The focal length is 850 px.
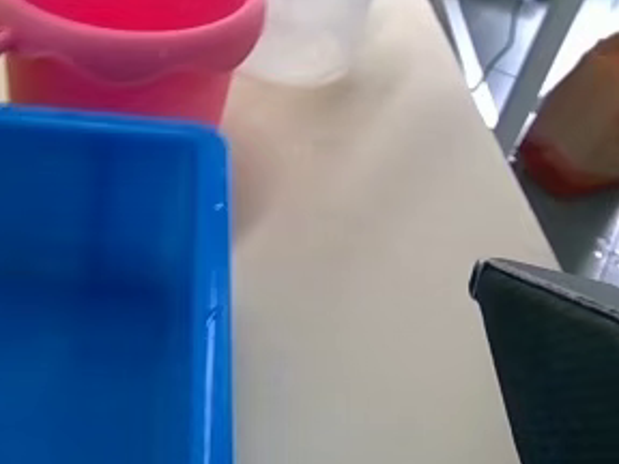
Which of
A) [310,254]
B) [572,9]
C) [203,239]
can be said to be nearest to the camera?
[203,239]

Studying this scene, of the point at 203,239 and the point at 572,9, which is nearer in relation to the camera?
the point at 203,239

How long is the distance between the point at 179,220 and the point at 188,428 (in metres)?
0.101

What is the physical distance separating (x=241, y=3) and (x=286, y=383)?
0.499 feet

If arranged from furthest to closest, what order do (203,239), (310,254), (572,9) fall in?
(572,9)
(310,254)
(203,239)

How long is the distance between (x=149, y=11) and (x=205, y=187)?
0.154 m

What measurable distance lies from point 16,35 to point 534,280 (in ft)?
0.796

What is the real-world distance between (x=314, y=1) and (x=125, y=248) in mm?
195

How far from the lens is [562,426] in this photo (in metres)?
0.088

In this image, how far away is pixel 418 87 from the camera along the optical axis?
1.593ft

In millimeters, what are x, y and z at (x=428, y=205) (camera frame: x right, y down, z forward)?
(54, -13, 409)

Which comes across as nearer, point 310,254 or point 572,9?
point 310,254

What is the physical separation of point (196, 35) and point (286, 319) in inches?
4.42

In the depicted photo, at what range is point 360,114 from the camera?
1.498 feet

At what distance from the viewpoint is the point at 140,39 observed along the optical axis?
0.286 m

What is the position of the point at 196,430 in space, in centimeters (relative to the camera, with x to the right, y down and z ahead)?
(-2.6, 4.6, 19.2)

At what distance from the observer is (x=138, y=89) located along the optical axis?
0.295m

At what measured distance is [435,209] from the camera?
0.407 metres

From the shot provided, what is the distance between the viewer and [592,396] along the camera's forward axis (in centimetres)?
8.2

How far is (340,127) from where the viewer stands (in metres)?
0.445

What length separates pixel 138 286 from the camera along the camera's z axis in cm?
29.5

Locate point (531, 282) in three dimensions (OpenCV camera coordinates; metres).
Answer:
(0.024, 0.005, 0.096)
